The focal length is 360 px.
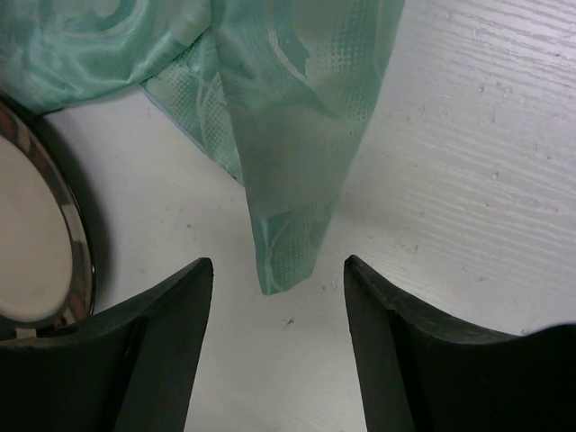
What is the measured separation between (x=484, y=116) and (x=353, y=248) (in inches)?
3.53

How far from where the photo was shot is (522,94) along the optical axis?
0.151 meters

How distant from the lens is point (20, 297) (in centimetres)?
28.9

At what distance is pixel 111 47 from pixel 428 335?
0.741ft

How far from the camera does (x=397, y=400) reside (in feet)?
0.239

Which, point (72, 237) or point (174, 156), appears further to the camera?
point (72, 237)

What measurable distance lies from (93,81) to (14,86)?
6.2cm

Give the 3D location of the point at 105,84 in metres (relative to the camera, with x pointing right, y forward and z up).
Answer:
(-0.111, 0.213, 0.081)

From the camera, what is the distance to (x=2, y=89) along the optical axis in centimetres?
23.2

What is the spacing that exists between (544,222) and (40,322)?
35.0 centimetres

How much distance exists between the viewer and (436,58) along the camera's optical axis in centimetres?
15.7

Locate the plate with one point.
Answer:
(31, 243)

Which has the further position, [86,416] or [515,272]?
[515,272]

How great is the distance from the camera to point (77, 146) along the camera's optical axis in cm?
23.7

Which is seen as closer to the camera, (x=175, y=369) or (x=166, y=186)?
(x=175, y=369)

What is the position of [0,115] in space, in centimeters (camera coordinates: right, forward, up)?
(-18.8, 22.9, 6.7)

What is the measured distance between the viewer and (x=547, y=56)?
0.471ft

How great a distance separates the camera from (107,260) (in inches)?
10.16
